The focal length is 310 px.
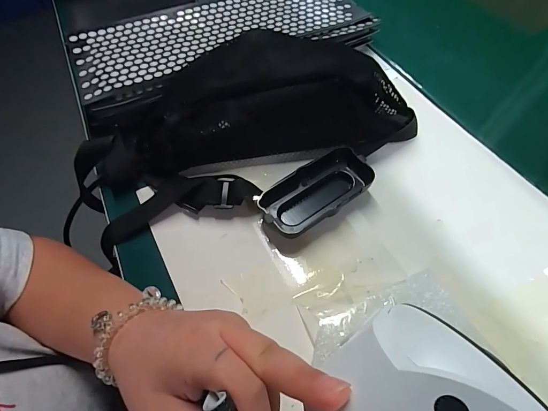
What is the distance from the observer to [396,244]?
0.285 metres

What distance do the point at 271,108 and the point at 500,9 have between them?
629mm

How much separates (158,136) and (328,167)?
0.171 metres

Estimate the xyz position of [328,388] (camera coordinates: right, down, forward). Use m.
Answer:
(0.022, 0.073, 0.124)

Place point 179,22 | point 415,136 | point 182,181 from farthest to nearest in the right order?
point 179,22 > point 415,136 > point 182,181

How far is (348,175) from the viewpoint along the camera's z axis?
12.36 inches

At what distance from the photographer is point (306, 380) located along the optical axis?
5.12 inches

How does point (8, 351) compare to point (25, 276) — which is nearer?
point (8, 351)

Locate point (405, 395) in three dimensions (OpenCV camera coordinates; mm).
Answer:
(48, 69, 114)

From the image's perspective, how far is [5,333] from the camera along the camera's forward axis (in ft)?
0.685

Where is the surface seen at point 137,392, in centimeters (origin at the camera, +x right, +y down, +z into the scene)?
(-7.0, 9.6, 16.0)

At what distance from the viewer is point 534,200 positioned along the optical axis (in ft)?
1.002

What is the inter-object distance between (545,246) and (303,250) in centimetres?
21.7

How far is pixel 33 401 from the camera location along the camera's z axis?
19.9 cm

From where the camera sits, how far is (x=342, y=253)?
281 mm

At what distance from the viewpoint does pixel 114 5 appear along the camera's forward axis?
57.9 centimetres

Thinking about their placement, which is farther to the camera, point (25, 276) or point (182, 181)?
point (182, 181)

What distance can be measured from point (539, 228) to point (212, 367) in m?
0.315

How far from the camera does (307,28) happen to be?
0.402 metres

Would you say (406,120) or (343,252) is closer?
(343,252)

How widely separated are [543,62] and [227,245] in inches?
30.46

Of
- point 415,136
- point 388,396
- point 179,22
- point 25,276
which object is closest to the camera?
point 388,396

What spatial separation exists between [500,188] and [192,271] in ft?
1.019
